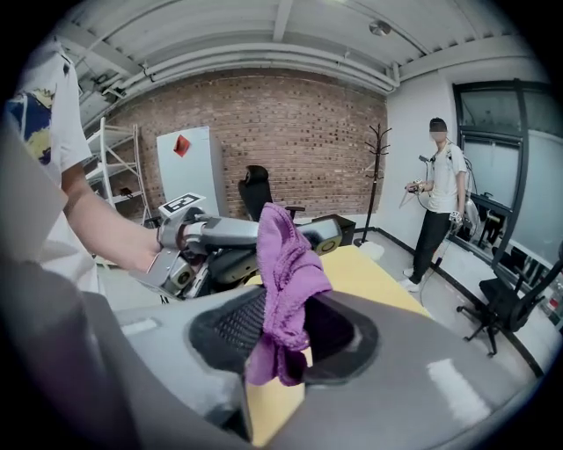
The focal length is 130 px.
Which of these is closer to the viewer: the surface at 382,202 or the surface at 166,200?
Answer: The surface at 166,200.
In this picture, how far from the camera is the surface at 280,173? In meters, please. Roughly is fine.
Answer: About 1.7 metres.
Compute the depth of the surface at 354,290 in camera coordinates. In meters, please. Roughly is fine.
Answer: About 0.4 metres.
